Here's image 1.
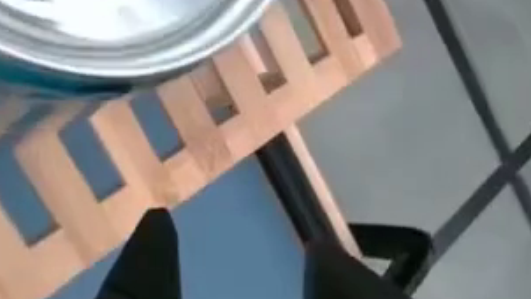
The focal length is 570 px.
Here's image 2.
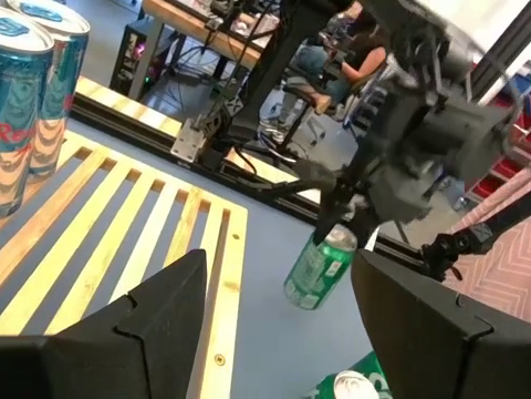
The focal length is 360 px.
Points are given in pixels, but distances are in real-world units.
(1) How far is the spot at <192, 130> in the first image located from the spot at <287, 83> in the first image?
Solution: 4.8cm.
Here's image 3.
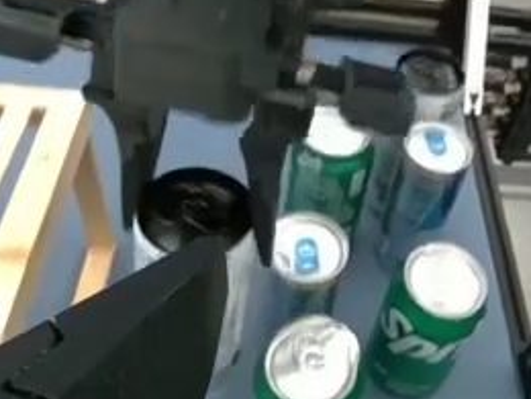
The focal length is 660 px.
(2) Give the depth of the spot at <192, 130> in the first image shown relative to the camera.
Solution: 20.7cm.
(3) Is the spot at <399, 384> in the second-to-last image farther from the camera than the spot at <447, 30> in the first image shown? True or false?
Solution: False.
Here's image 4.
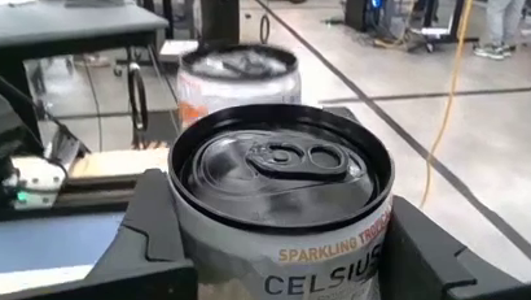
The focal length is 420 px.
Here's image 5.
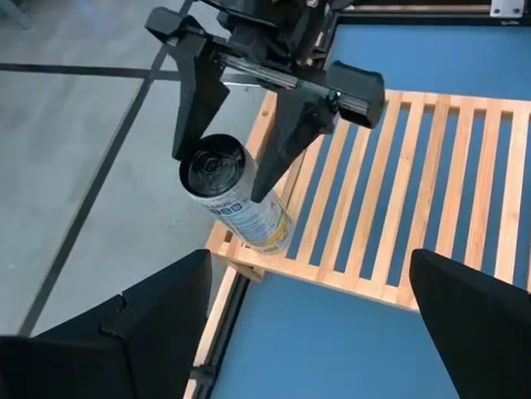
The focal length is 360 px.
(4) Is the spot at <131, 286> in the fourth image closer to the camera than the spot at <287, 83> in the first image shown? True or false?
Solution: True.
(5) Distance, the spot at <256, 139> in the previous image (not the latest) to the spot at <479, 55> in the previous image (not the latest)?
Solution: 475.4cm.
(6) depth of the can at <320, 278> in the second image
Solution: 48.9cm.
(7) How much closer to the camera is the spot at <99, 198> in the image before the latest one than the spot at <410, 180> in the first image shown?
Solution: 92.6cm.
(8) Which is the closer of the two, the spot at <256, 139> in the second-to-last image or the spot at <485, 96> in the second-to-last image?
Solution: The spot at <256, 139> in the second-to-last image.
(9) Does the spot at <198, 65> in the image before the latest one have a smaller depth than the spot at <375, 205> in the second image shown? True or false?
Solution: True.
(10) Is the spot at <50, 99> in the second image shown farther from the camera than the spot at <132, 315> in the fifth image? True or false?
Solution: True.
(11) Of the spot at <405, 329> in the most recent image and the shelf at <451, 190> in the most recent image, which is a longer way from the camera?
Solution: The spot at <405, 329> in the most recent image.
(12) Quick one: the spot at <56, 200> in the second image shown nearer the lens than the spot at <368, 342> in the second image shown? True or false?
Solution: True.
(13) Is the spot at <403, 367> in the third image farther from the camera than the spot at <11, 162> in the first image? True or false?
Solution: True.
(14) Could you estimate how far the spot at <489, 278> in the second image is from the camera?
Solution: 214.7cm.
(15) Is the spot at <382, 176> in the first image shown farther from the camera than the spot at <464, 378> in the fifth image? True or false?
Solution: True.
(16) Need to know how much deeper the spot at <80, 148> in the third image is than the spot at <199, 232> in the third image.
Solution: 10.2cm.
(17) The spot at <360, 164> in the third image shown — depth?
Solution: 49.3cm.
